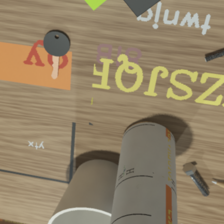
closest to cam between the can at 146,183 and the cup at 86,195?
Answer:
can
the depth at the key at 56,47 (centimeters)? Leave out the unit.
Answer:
32.8
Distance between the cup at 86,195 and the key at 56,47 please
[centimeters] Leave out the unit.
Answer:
14.3
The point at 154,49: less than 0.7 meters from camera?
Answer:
yes
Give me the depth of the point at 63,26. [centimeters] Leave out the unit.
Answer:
31.9
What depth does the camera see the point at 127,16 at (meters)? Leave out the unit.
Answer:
0.309
